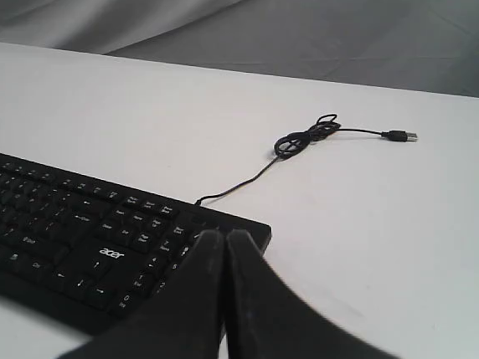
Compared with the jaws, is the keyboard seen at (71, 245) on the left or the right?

Left

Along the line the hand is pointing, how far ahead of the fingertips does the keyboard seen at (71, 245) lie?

0.200 metres

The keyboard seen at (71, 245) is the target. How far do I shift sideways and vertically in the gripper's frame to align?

Left: 0.122 metres / down: 0.109 metres

